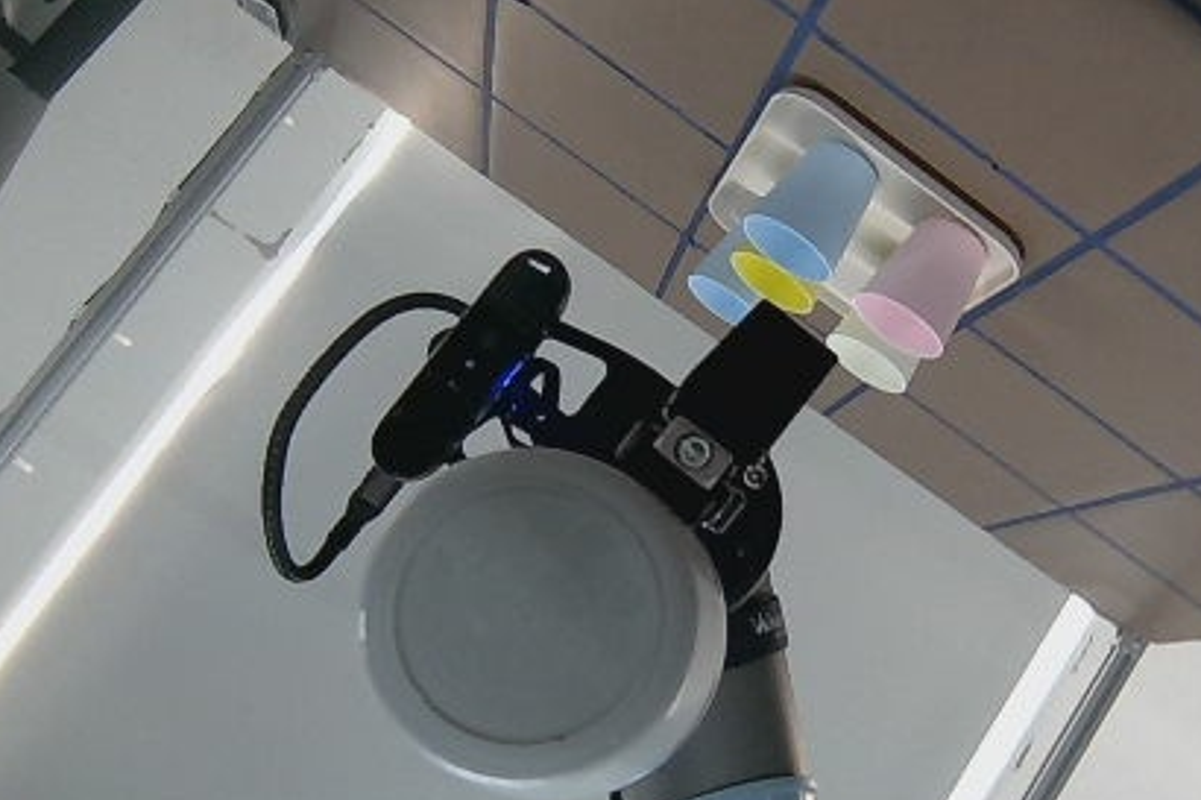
To pick up the light blue cup at 804,224, how wide is it across? [mm]
=> 63
In the real world, how long is the light blue cup at 804,224? [mm]
=> 98
